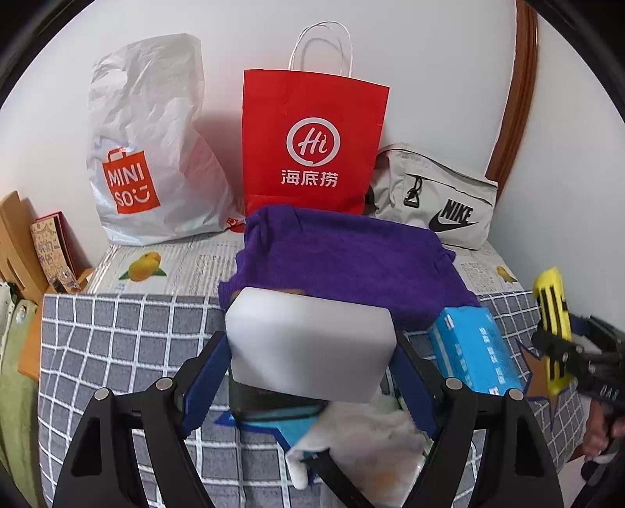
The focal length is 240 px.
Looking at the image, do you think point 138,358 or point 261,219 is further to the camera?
point 261,219

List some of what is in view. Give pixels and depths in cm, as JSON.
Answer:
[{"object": "white foam block", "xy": [309, 344], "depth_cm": 10.4}, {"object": "checked bed cover", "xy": [117, 344], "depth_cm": 21.3}]

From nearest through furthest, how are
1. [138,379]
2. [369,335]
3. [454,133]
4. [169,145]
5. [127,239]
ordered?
[369,335] → [138,379] → [169,145] → [127,239] → [454,133]

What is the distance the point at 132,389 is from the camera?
18.6 cm

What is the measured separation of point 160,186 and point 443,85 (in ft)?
2.052

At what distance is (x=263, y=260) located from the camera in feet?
1.076

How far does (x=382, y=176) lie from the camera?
44.0cm

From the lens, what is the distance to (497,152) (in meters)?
0.497

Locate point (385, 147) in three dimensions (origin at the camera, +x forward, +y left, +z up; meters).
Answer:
(0.422, -0.156, 0.250)

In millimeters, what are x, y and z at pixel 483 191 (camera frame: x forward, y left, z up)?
(429, -408, 187)

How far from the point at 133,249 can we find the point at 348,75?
524 mm

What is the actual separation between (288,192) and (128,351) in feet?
1.145

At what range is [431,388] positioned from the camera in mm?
66

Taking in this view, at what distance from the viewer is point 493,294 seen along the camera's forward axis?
13.78 inches

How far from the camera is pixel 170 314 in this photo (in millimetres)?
248

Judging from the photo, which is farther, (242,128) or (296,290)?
(242,128)

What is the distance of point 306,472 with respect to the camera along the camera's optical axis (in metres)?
0.153

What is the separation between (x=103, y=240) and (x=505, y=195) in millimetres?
1067
